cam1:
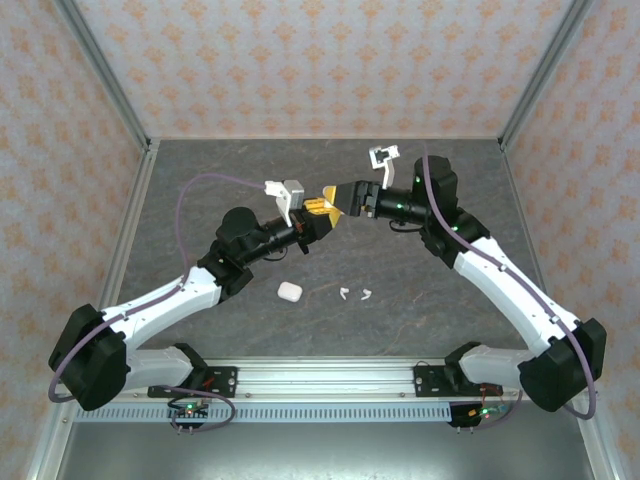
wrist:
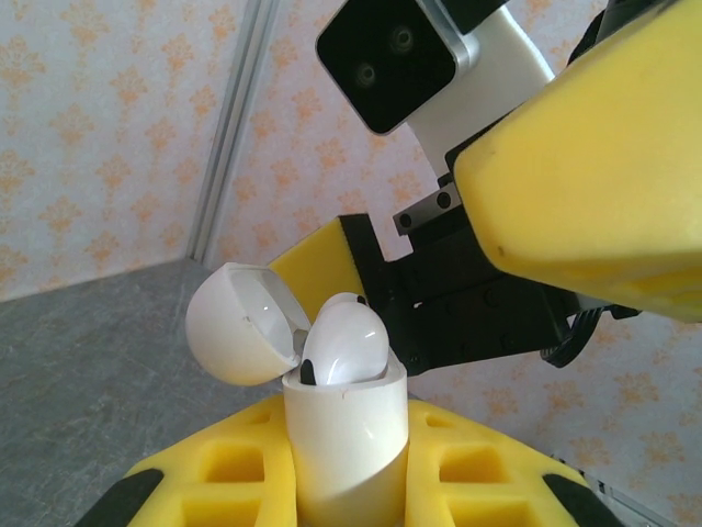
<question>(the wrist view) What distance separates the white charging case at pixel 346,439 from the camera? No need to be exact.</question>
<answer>65 mm</answer>
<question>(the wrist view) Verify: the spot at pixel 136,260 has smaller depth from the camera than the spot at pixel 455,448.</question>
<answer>no</answer>
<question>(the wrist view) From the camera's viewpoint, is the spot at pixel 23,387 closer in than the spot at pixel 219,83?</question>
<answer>yes</answer>
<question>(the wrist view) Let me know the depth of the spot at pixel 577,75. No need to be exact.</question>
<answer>57 mm</answer>
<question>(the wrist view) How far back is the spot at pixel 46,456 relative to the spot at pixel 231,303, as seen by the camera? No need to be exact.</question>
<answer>320 mm</answer>
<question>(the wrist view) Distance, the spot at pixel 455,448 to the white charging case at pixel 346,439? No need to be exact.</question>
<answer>18 mm</answer>
